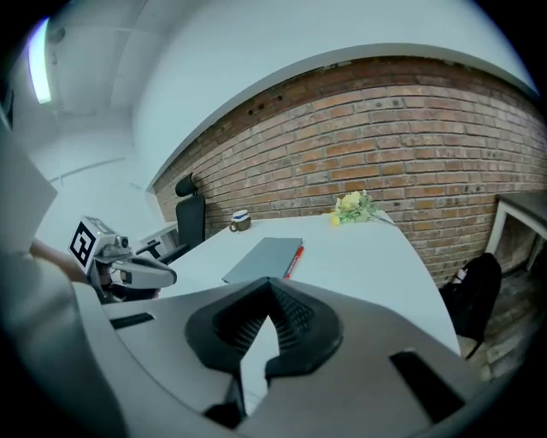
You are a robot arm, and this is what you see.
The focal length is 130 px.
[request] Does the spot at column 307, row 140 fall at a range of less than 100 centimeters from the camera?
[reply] Yes.
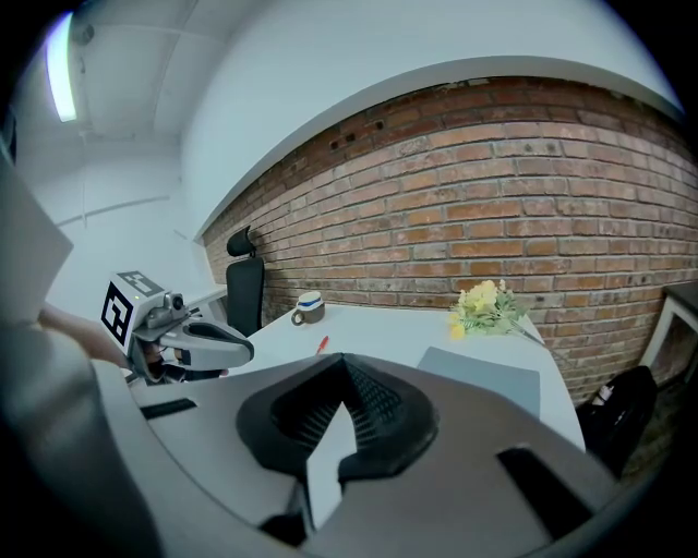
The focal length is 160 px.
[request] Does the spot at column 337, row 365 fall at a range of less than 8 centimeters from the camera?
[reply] No.
